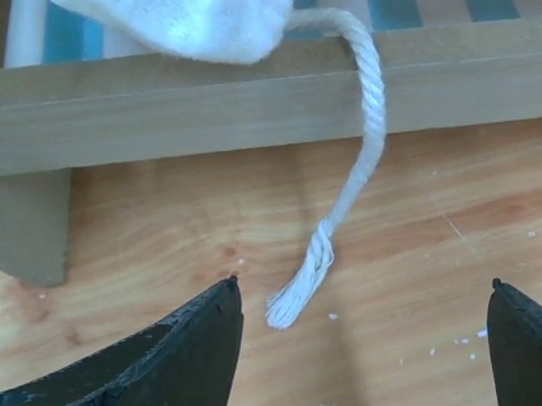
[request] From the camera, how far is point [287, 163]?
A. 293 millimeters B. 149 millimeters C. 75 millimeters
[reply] A. 293 millimeters
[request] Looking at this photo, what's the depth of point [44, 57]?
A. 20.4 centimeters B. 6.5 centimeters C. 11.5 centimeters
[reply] A. 20.4 centimeters
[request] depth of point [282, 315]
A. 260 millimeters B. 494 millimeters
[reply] A. 260 millimeters
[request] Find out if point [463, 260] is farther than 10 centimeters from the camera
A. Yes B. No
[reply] A. Yes
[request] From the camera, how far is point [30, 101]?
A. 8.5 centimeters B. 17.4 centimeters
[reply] B. 17.4 centimeters
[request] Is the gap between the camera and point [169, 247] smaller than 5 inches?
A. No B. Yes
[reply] A. No
